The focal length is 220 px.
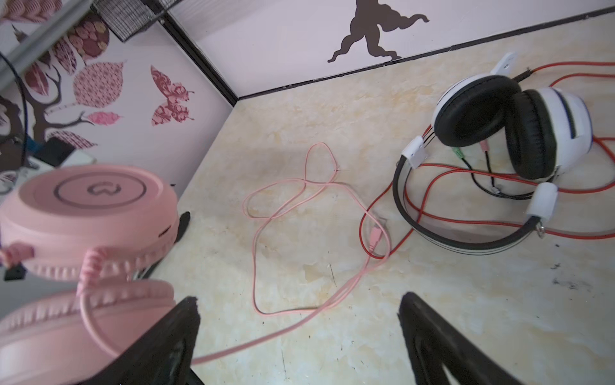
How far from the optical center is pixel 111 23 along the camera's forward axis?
1.922 ft

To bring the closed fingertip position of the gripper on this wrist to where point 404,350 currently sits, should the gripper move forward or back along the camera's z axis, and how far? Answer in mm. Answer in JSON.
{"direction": "forward", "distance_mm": 166}

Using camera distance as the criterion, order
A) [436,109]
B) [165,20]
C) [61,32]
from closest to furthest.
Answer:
[436,109], [61,32], [165,20]

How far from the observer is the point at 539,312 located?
22.6cm

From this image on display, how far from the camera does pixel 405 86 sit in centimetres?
46.7

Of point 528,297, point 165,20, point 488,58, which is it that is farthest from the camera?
point 165,20

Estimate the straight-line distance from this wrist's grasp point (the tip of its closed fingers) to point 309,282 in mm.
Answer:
283

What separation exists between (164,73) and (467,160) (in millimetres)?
851

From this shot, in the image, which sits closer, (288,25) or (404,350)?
(404,350)

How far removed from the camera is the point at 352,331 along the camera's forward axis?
0.967 feet

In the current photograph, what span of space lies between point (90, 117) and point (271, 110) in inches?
19.16

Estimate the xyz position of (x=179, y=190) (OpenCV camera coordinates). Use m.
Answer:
(-0.390, 0.025, 0.708)

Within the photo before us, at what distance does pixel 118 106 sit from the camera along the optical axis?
624 mm

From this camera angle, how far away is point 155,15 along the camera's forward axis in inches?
24.83

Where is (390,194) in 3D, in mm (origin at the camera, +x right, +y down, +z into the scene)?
(155, 20, 364)

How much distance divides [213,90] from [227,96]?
0.06 metres

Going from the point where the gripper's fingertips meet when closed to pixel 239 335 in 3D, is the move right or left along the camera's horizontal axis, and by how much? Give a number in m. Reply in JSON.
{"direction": "left", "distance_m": 0.099}

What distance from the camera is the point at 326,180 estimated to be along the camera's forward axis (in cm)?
44.3

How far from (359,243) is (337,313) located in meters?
0.10

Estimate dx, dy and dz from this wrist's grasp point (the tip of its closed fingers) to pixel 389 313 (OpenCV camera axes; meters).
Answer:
(0.121, 0.112, 0.190)

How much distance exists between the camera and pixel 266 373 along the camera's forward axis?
31.9 centimetres

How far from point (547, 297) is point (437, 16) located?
50.7 centimetres

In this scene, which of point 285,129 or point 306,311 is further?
point 285,129

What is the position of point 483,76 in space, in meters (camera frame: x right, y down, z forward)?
(0.238, -0.127, 0.277)

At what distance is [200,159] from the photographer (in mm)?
760

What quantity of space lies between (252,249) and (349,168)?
0.823 ft

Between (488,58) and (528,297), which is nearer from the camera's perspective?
(528,297)
